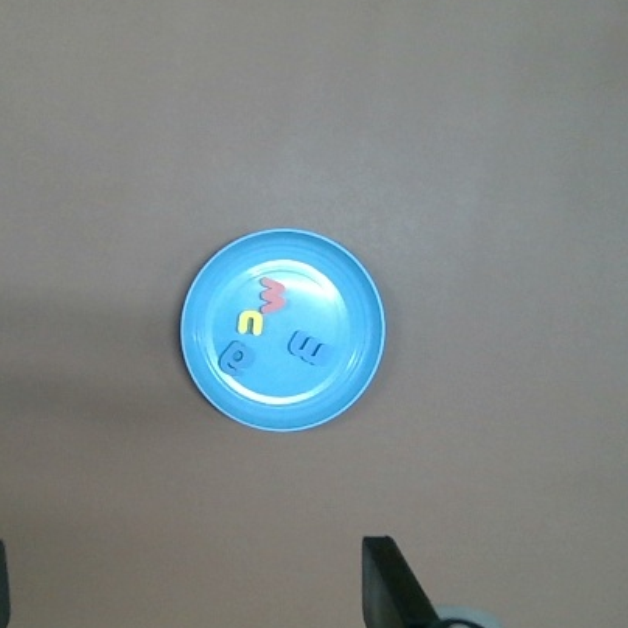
What left-right and up-down translation of the end effector aligns it with the blue plate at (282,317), leaving depth alone? Answer in centimetres. 7.1 centimetres to the right and 1.8 centimetres up, then it's aligned.
depth of the blue plate
Answer in centimetres. 59.9 centimetres, roughly.
